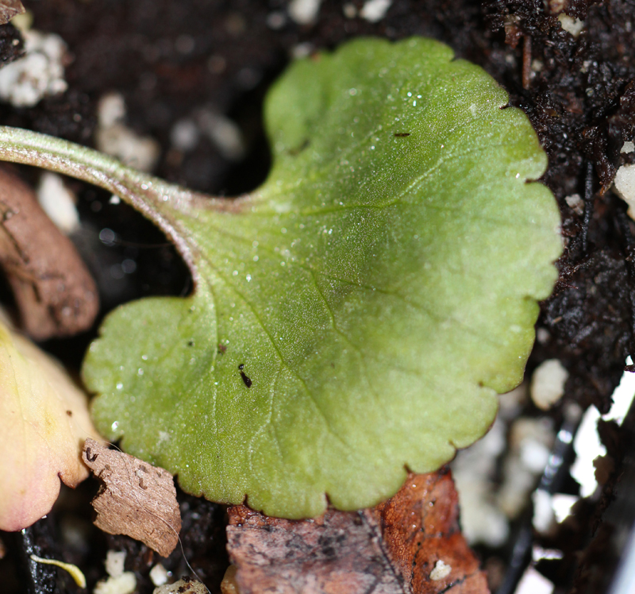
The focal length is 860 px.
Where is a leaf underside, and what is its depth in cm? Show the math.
Location: (345, 293)
Edge pixels: (186, 487), (504, 94)
Apparent size = √((504 - 186)² + (487 - 94)²) = 506 px
Real size ≈ 2.8 cm
Distance = focal length · real size / apparent size = 860 · 2.8 / 506 = 4.8 cm
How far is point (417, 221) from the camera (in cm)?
4.6
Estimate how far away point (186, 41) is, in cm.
6.5
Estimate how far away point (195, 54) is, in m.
0.07
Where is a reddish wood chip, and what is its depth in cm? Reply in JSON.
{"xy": [134, 498], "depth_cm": 4.8}
